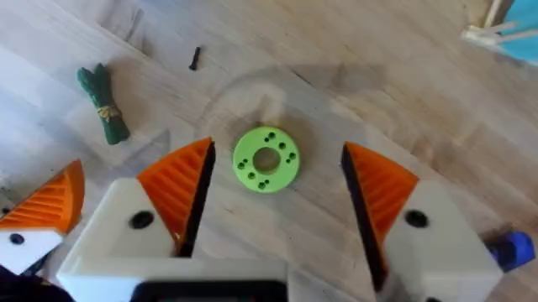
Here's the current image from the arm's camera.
Does the green disc measure less than 36 mm from side to side? Reply YES or NO. NO
At what distance from the camera does the loose screw appear, in millimeters? 397 mm
I want to know how far the vegetable is from the camera. (Unit: millimeters) 387 mm
Report the depth value at the green disc. (Unit: millimeters) 418 mm
